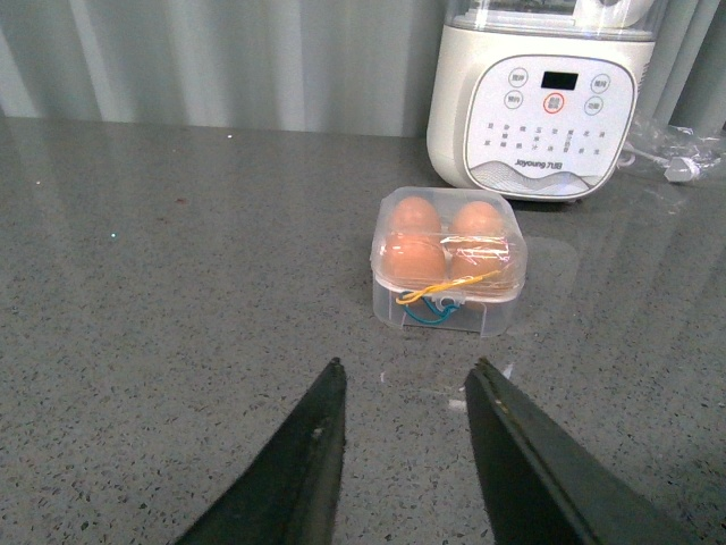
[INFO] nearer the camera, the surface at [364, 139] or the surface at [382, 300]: surface at [382, 300]
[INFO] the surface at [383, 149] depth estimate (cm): 65.8
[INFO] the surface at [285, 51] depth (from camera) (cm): 65.9
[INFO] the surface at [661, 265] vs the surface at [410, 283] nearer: surface at [410, 283]
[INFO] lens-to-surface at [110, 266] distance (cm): 35.8
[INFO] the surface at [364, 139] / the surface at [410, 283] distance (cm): 47.0
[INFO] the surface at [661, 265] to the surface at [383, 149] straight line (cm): 39.1
